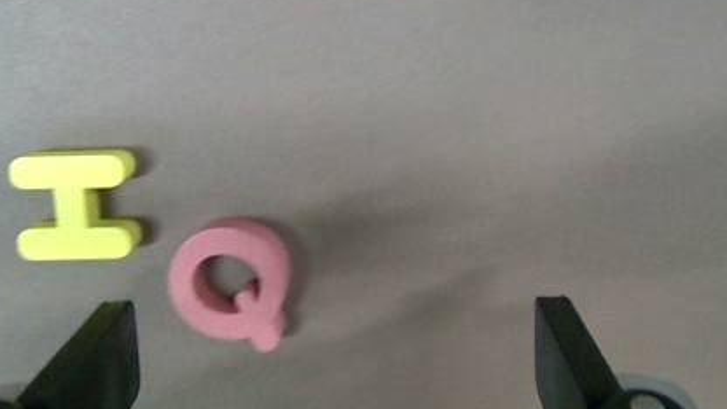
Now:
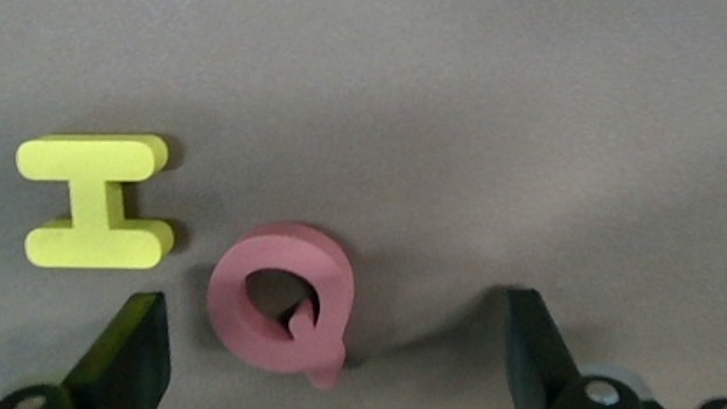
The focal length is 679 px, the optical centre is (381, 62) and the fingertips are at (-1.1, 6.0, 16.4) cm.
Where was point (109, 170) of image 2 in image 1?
[86, 180]
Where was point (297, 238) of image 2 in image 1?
[245, 230]
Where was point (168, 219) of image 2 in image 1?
[138, 217]
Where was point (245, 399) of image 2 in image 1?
[199, 360]
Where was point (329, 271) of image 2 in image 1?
[269, 256]
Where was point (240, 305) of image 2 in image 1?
[194, 285]
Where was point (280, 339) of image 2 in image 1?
[227, 312]
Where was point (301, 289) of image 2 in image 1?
[246, 269]
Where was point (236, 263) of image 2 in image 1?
[192, 251]
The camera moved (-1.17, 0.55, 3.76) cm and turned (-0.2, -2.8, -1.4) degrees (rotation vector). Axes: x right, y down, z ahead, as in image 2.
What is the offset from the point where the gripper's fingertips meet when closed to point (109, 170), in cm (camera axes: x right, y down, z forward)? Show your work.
Same point in image 1: (86, 180)
Lens distortion: small, but there's too little parallax to triangulate reliably
Depth ≈ 14.5 cm
Right of the camera = (x - centre x) · depth / focal length = (109 - 381) · 14.5 / 679 = -5.8 cm
Down from the camera = (y - centre y) · depth / focal length = (170 - 62) · 14.5 / 679 = 2.3 cm
From the fingertips = (right, down, depth) - fingertips = (-5.8, 2.3, 14.5) - (-1.1, 6.0, 16.4) = (-4.7, -3.7, -1.9) cm
Would the fingertips close on that exact spot? no
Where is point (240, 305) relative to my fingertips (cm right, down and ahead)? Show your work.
Same point in image 1: (194, 285)
Lens distortion: small
Without the rotation = (194, 285) rotated by (0.2, 2.8, 1.4) degrees = (224, 275)
Disparity in y = 275 - 305 = -30 px
Pixels from centre = 275 - 62 = 213 px
Depth = (focal length · move down - pixels from centre · move ahead) / disparity = (679 · 0.55 - 213 · 3.76) / (-30) = (373.45 - 800.88) / (-30) = -427.43 / (-30) = 14.2 cm
Right of the camera = (x - centre x) · depth / focal length = (240 - 381) · 14.2 / 679 = -2.9 cm
Down from the camera = (y - centre y) · depth / focal length = (305 - 62) · 14.2 / 679 = 5.1 cm
From the fingertips = (right, down, depth) - fingertips = (-2.9, 5.1, 14.2) - (-1.1, 6.0, 16.4) = (-1.8, -0.9, -2.2) cm
Would the fingertips close on that exact spot? maybe
